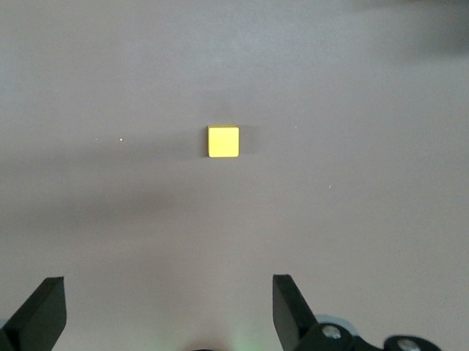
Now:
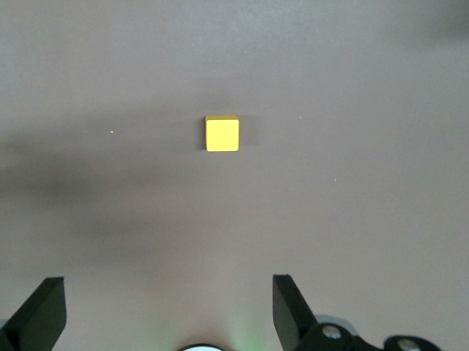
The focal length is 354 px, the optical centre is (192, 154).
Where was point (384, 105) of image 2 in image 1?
[373, 116]
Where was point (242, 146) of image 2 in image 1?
[242, 153]
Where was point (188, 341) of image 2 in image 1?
[189, 347]
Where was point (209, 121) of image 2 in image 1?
[211, 129]
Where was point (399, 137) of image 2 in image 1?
[388, 147]
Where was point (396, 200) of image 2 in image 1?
[388, 207]
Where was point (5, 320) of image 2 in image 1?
on the gripper
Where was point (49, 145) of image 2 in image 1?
[62, 151]
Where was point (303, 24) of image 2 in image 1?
[297, 42]
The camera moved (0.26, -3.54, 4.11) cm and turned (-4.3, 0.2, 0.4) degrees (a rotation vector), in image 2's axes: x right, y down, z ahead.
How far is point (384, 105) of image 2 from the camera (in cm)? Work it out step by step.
Same point in image 1: (373, 116)
Lens distortion: small
Without the rotation = (373, 116) rotated by (4.3, -0.2, -0.4) degrees = (373, 88)
Disparity in y = 88 − 105 = -17 px
Pixels from centre = 88 − 154 = -66 px
Depth = (focal length × move down − pixels from centre × move ahead) ÷ disparity = (354 × (-3.54) − (-66) × 4.11) ÷ (-17) = (-1253.16 − (-271.26)) ÷ (-17) = -981.9 ÷ (-17) = 57.8 cm
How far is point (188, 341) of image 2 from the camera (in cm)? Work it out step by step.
Same point in image 1: (189, 347)
Lens distortion: small
Without the rotation = (189, 347) rotated by (4.3, -0.2, -0.4) degrees = (189, 314)
Disparity in y = 314 − 341 = -27 px
Pixels from centre = 314 − 154 = 160 px
Depth = (focal length × move down − pixels from centre × move ahead) ÷ disparity = (354 × (-3.54) − 160 × 4.11) ÷ (-27) = (-1253.16 − 657.6) ÷ (-27) = -1910.76 ÷ (-27) = 70.8 cm
